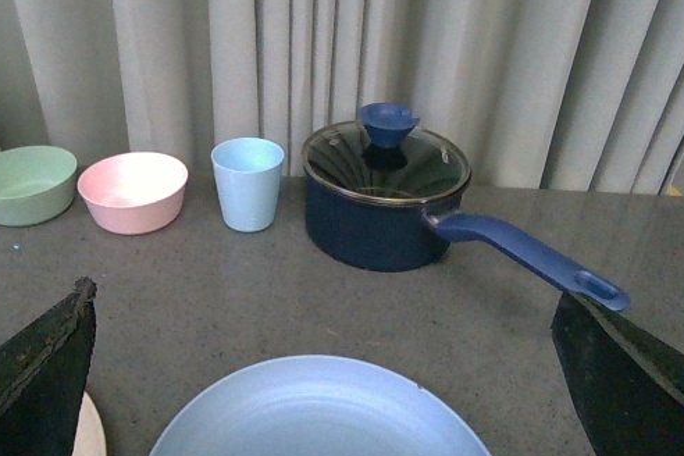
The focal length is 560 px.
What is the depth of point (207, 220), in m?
0.615
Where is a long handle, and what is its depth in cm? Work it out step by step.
Pixel: (460, 227)
Endpoints: (442, 216), (629, 296)
Size in pixels = sqrt((629 - 442)^2 + (296 - 216)^2) = 203 px
True size: about 15.6 cm
Depth = focal length * true size / size in pixels = 560 * 15.6 / 203 = 43.0 cm
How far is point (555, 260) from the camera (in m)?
0.402
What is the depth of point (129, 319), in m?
0.481
